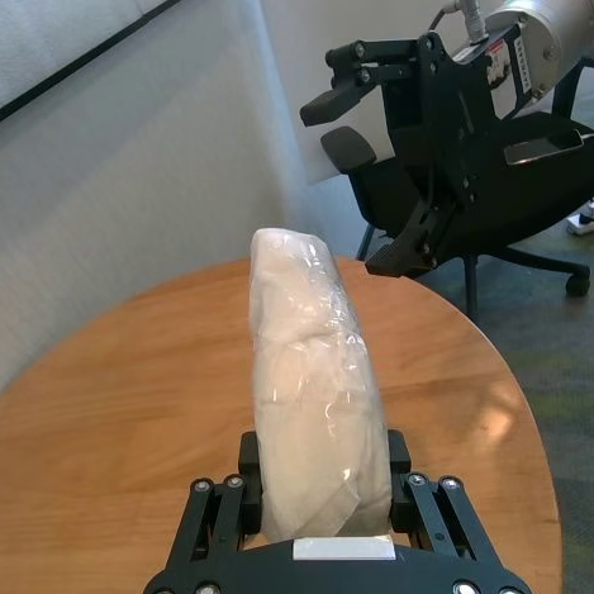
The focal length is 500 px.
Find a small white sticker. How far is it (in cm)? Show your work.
Pixel: (307, 549)
Edge pixels: (293, 549), (393, 547)
Apparent span = √((393 − 293)² + (549 − 547)²) = 100 px
Real span ≈ 2.3 cm
Distance = focal length × real span / apparent span = 500 × 2.3 / 100 = 11.5 cm
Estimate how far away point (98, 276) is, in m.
0.739
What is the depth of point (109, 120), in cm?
75.4
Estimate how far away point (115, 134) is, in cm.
76.6
